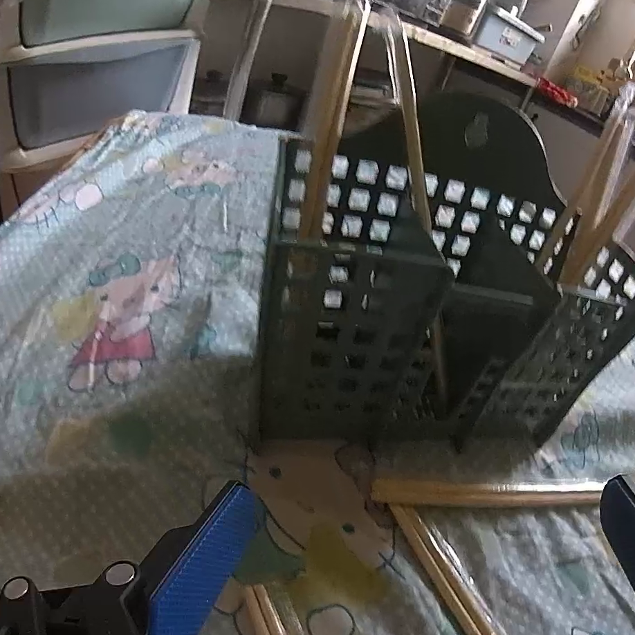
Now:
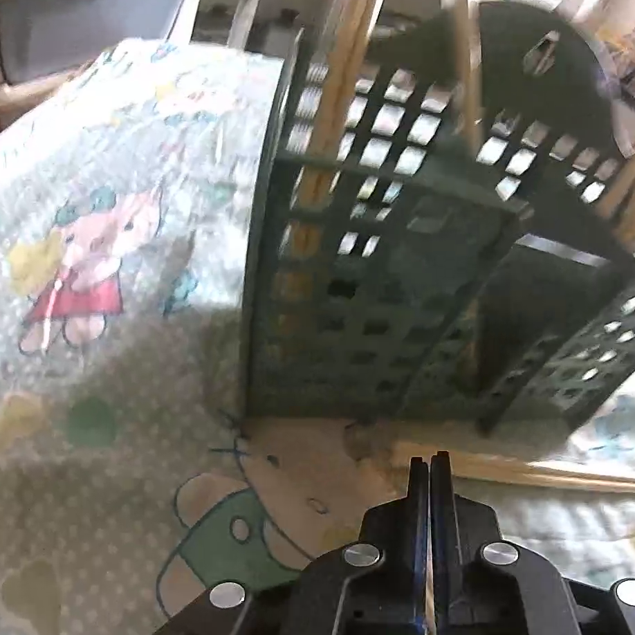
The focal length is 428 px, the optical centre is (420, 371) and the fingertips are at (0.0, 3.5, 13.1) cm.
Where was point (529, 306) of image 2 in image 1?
[473, 339]
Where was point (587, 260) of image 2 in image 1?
[510, 299]
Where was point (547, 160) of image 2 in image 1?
[492, 218]
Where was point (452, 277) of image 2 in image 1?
[407, 321]
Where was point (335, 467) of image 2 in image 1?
[325, 478]
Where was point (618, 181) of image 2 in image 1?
[557, 227]
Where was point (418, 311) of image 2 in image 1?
[385, 348]
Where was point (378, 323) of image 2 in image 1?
[350, 360]
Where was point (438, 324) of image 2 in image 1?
[400, 358]
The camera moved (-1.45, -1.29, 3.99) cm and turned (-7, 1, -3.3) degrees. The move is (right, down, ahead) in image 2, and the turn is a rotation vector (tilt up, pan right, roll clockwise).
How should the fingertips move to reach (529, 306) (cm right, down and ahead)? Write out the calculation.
In image 1: (473, 339)
Lens distortion: small
Corrected for the turn = (473, 339) rotated by (7, -1, 3.3) degrees = (470, 289)
Shift in x = 470 - 529 = -59 px
Pixels from centre = 470 - 420 = 50 px
Depth = (focal length * move right - pixels from centre * move ahead) / shift = (428 * (-1.45) - 50 * 3.99) / (-59) = (-620.6 - 199.5) / (-59) = -820.1 / (-59) = 13.9 cm
Right of the camera = (x - centre x) * depth / focal length = (529 - 420) * 13.9 / 428 = 3.5 cm
Down from the camera = (y - centre y) * depth / focal length = (306 - 371) * 13.9 / 428 = -2.1 cm
From the fingertips = (right, down, depth) - fingertips = (3.5, -2.1, 13.9) - (0.0, 3.5, 13.1) = (3.5, -5.6, 0.8) cm
Between the fingers? no
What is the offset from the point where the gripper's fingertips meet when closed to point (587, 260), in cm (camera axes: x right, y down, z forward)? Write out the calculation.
In image 1: (510, 299)
Lens distortion: too large to triangulate
Depth ~ 11.8 cm
Right of the camera ~ 5.0 cm
Down from the camera ~ -3.3 cm
From the fingertips = (right, down, depth) - fingertips = (5.0, -3.3, 11.8) - (0.0, 3.5, 13.1) = (5.0, -6.8, -1.3) cm
Between the fingers? no
